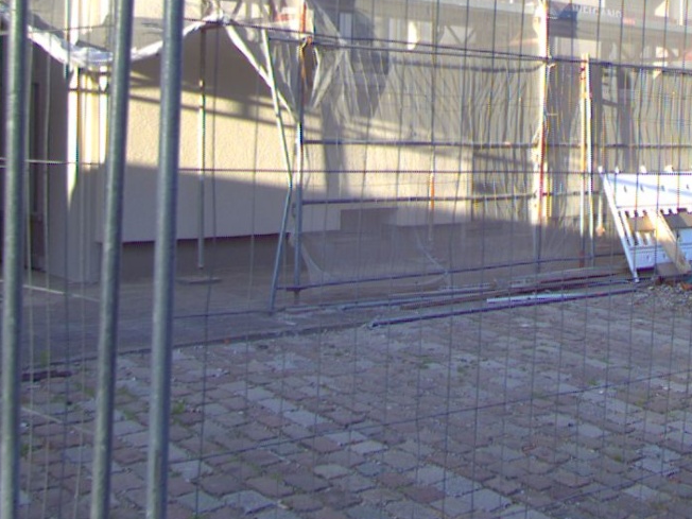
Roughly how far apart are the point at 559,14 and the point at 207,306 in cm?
419

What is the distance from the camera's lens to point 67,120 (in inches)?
355

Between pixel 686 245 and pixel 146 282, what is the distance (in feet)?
16.5

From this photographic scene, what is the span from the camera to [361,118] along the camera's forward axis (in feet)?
33.6

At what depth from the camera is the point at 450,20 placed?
10.2 m

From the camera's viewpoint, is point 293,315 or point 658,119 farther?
point 658,119

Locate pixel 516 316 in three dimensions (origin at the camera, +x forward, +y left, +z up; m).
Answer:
(7.84, -1.27, -0.40)

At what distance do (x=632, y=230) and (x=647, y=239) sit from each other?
61 cm

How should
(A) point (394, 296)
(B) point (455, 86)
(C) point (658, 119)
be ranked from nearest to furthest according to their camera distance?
(A) point (394, 296) → (B) point (455, 86) → (C) point (658, 119)

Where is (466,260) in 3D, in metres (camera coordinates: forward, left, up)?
(10.32, -1.19, -0.01)

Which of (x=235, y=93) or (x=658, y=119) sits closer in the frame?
(x=235, y=93)

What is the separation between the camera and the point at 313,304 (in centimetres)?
778

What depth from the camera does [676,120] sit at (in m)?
13.1

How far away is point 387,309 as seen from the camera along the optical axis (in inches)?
307

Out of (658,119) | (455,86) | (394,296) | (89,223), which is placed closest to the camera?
(394,296)

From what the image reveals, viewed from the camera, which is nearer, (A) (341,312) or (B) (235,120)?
(A) (341,312)

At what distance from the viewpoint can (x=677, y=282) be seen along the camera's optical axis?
939cm

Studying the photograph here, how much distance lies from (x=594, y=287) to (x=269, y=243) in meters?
3.03

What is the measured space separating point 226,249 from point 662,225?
13.3ft

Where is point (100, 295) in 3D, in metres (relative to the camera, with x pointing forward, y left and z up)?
(8.22, 1.85, -0.25)

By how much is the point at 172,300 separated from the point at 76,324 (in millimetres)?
994

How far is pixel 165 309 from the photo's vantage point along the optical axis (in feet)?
25.2

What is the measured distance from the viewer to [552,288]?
29.0ft
